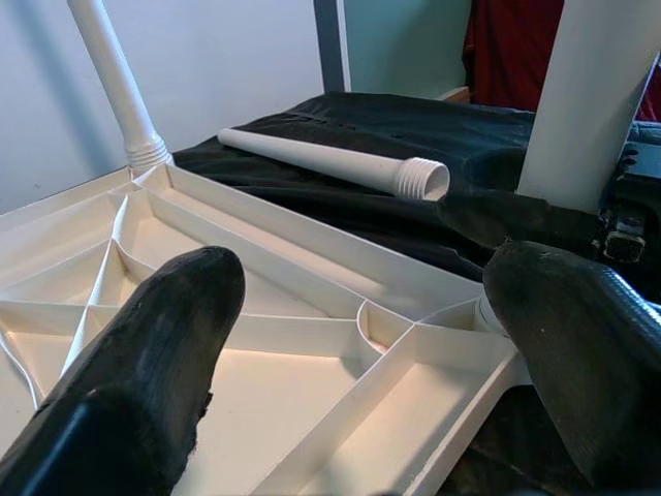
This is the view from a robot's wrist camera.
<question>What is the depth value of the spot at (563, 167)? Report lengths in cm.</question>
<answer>It's about 15.8 cm away.</answer>
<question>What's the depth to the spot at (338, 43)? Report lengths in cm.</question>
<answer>Looks like 82.1 cm.</answer>
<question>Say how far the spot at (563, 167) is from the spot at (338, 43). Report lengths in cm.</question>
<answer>roughly 76.5 cm</answer>
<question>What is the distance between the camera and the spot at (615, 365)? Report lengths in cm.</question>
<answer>That's 6.0 cm.</answer>
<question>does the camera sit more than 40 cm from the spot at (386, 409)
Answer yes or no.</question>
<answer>no</answer>
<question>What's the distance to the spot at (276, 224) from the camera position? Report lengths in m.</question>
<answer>Maybe 0.347 m.</answer>
